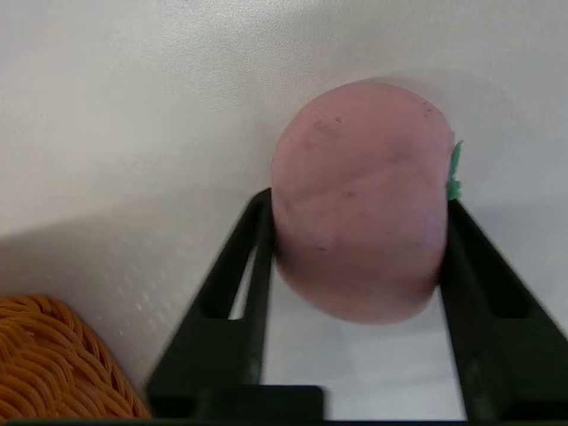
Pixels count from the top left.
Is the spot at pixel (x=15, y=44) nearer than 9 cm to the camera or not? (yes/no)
No.
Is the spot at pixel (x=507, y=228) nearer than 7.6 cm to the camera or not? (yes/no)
No.
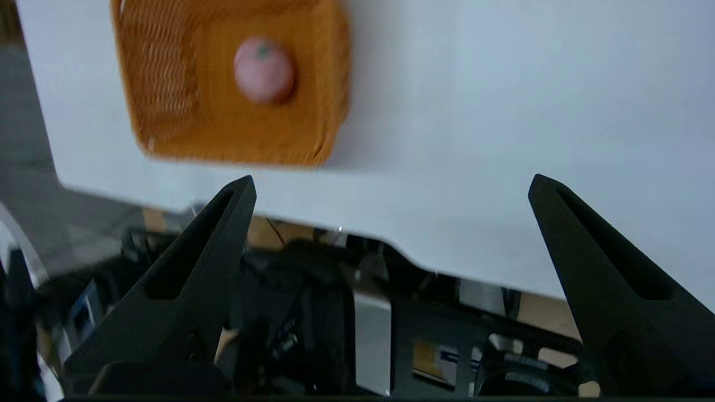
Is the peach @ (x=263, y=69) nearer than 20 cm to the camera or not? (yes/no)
No.
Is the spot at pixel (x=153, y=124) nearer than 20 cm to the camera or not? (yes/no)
No.
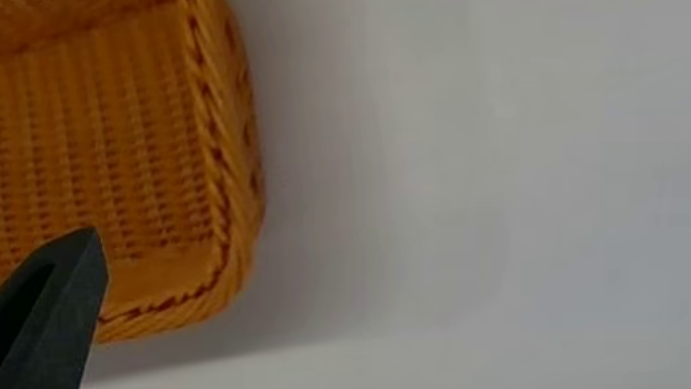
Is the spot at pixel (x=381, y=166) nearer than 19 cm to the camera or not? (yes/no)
No.
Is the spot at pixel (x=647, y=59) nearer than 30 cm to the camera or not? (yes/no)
No.
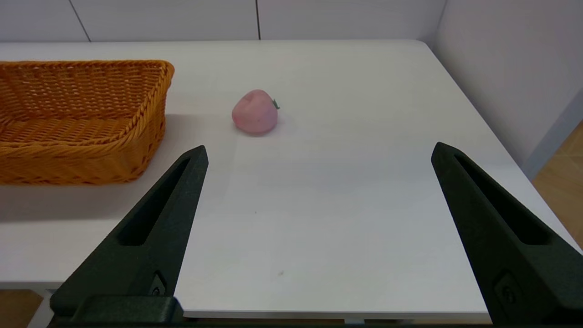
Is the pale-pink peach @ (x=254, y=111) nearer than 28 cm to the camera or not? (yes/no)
No.
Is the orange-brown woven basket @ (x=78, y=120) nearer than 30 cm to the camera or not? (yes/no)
No.
